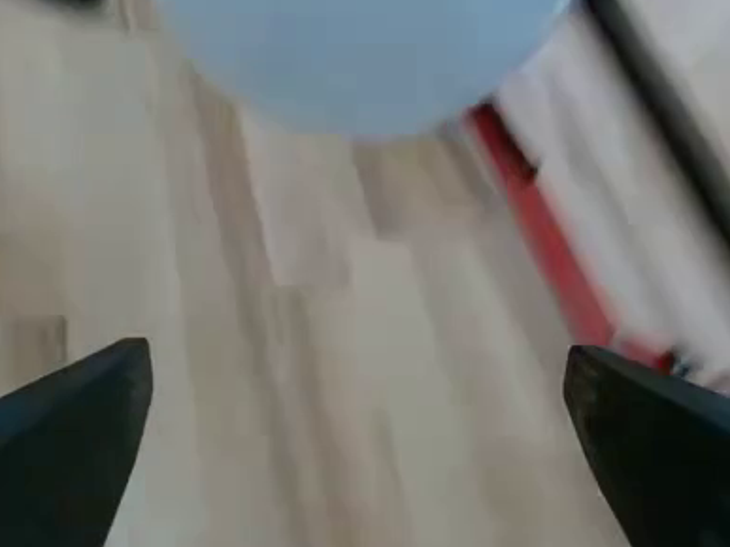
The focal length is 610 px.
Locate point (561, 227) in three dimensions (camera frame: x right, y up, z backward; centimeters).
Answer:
(11.5, 2.7, -37.5)

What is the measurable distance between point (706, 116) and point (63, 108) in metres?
0.61

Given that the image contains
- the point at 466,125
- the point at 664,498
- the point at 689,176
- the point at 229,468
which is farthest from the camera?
the point at 689,176

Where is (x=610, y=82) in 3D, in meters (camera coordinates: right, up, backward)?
(0.227, 0.179, -0.591)

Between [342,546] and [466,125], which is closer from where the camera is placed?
[342,546]

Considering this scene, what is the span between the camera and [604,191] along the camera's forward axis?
480 mm

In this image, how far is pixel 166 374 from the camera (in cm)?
23.9

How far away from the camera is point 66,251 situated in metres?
0.24

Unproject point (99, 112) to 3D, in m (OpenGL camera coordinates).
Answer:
(-0.129, 0.078, -0.284)

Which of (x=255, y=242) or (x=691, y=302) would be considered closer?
(x=255, y=242)

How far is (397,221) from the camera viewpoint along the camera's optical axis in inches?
13.74

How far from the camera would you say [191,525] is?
8.51 inches

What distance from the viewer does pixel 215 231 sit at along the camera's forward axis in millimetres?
285

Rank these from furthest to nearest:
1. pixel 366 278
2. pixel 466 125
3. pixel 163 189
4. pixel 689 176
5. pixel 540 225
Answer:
pixel 689 176
pixel 466 125
pixel 540 225
pixel 366 278
pixel 163 189

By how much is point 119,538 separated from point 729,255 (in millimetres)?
505

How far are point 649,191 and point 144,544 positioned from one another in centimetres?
46.4

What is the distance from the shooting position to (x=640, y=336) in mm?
408

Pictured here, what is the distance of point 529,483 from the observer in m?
0.30

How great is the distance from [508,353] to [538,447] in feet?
0.17

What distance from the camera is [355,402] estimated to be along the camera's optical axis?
0.909 feet

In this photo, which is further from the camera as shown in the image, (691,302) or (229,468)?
(691,302)

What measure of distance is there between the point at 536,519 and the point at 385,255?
148mm
